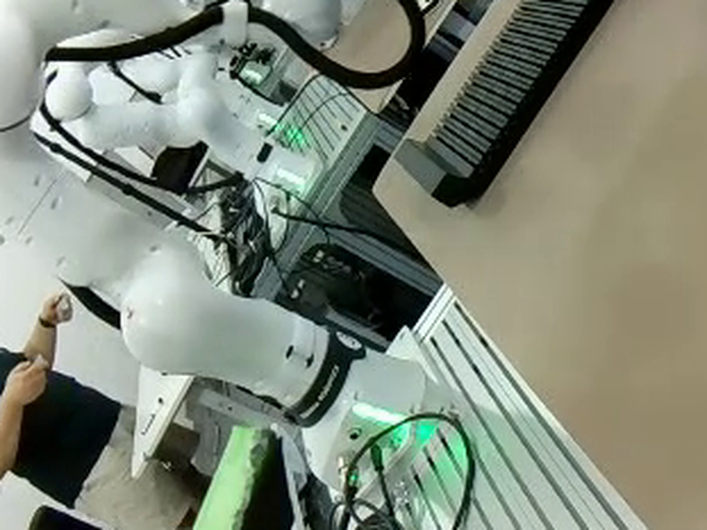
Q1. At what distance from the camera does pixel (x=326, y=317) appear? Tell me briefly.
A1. About 2453 millimetres.

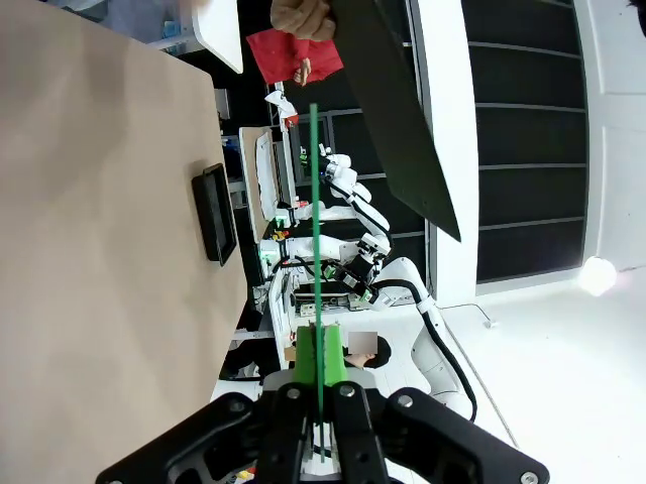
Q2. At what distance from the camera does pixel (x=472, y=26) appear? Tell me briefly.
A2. About 3895 millimetres.

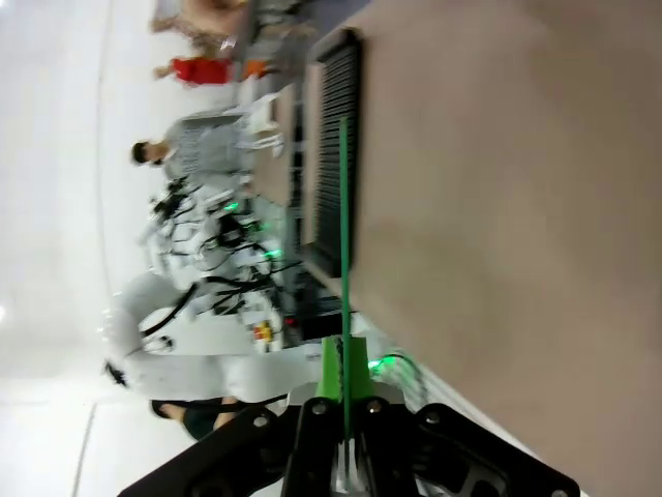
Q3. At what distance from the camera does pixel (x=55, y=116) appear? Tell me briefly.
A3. About 3509 millimetres.

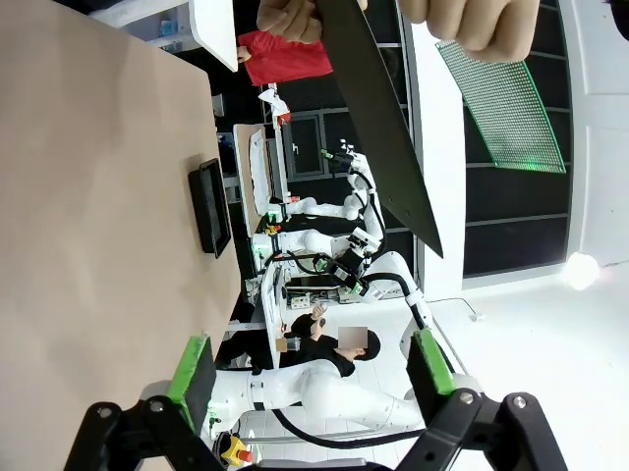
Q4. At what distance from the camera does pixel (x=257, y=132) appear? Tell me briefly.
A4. About 2369 millimetres.

